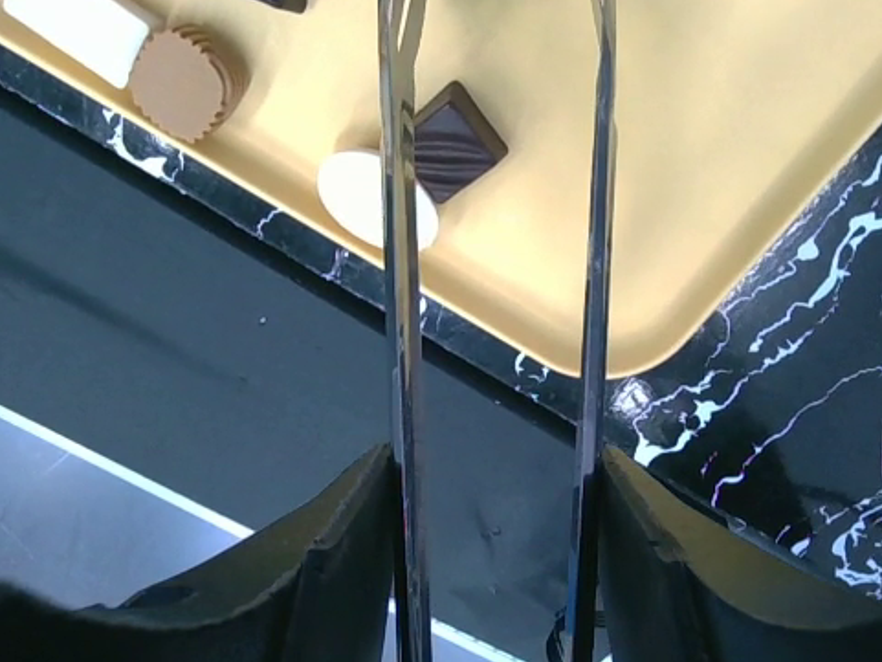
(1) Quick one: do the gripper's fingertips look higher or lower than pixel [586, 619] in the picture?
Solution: Higher.
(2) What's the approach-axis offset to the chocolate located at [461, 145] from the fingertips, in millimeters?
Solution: 105
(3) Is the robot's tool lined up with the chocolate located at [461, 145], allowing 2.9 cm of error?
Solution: Yes.
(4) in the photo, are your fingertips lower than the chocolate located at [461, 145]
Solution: Yes.
